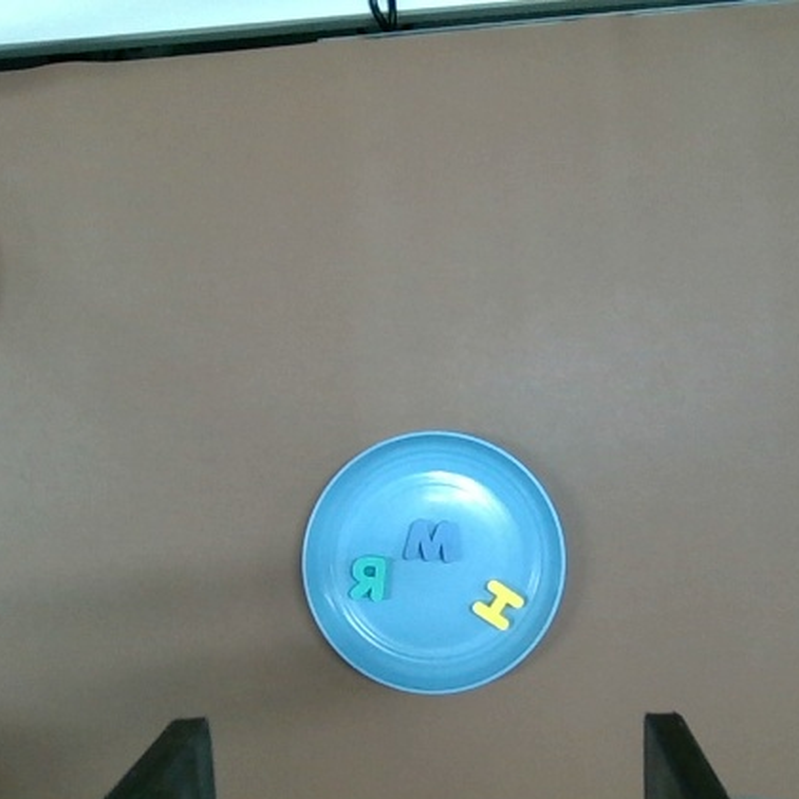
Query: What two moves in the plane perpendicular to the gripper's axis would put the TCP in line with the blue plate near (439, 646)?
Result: It's 0.6 inches to the left and 5.1 inches down.
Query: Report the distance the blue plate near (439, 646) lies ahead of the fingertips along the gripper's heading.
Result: About 15.3 inches along the axis.
